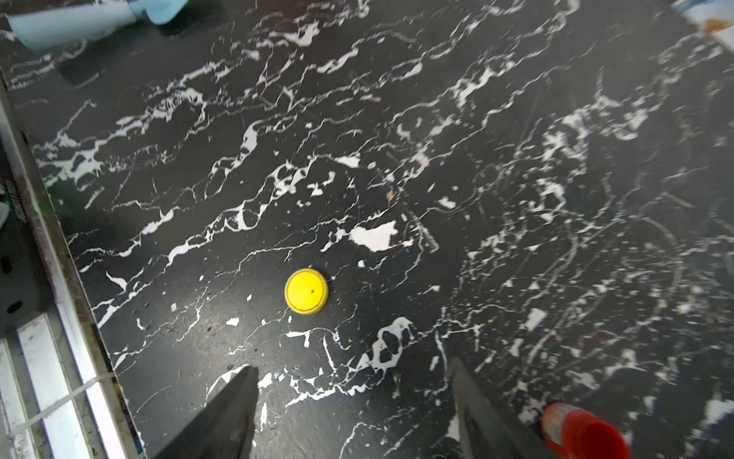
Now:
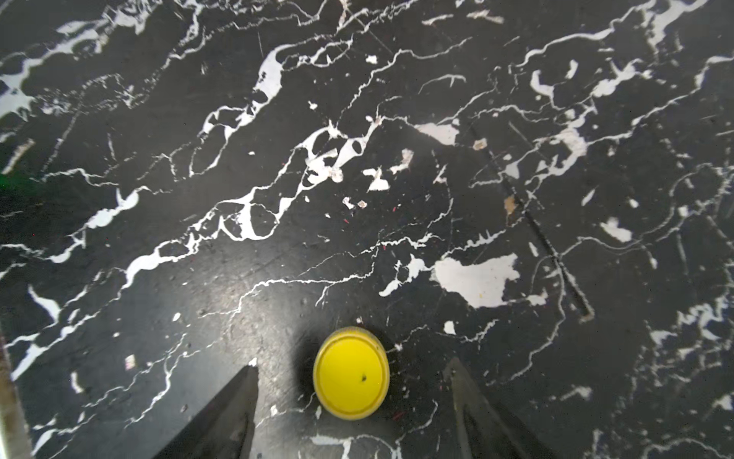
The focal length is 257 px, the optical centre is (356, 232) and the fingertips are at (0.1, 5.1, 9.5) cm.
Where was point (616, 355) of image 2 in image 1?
[451, 267]
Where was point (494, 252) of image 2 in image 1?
[383, 221]
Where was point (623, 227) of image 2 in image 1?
[451, 200]
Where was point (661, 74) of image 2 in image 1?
[465, 121]
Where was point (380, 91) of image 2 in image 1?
[314, 141]
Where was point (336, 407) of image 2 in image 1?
[298, 308]
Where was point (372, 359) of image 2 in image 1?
[316, 281]
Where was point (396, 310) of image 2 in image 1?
[330, 258]
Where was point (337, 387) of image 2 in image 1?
[298, 297]
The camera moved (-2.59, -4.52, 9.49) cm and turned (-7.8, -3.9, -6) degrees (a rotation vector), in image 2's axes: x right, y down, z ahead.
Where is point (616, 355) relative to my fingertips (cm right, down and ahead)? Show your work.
In image 1: (451, 267)
Lens distortion: small
Without the rotation = (451, 267) rotated by (7.8, 3.9, 6) degrees = (468, 243)
Parallax in x = 468 - 616 = -148 px
Pixels from centre = 468 - 356 = 112 px
Depth = (focal length * move right - pixels from centre * move ahead) / parallax = (257 * (-2.59) - 112 * 9.49) / (-148) = (-665.63 - 1062.88) / (-148) = -1728.51 / (-148) = 11.7 cm
Right of the camera ≈ 11.9 cm
Down from the camera ≈ 5.2 cm
From the fingertips = (right, down, depth) - fingertips = (11.9, 5.2, 11.7) - (0.1, 5.1, 9.5) = (11.8, 0.1, 2.2) cm
If I closed now, would that point be between the fingertips? no
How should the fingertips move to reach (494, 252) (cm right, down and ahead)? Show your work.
In image 1: (383, 221)
Lens distortion: small
Without the rotation = (383, 221) rotated by (7.8, 3.9, 6) degrees = (404, 189)
Parallax in x = 404 - 494 = -90 px
Pixels from centre = 404 - 356 = 48 px
Depth = (focal length * move right - pixels from centre * move ahead) / parallax = (257 * (-2.59) - 48 * 9.49) / (-90) = (-665.63 - 455.52) / (-90) = -1121.15 / (-90) = 12.5 cm
Right of the camera = (x - centre x) * depth / focal length = (494 - 356) * 12.5 / 257 = 6.7 cm
Down from the camera = (y - centre y) * depth / focal length = (252 - 232) * 12.5 / 257 = 1.0 cm
From the fingertips = (right, down, depth) - fingertips = (6.7, 1.0, 12.5) - (0.1, 5.1, 9.5) = (6.6, -4.1, 3.0) cm
If I closed now, would that point be between the fingertips? no
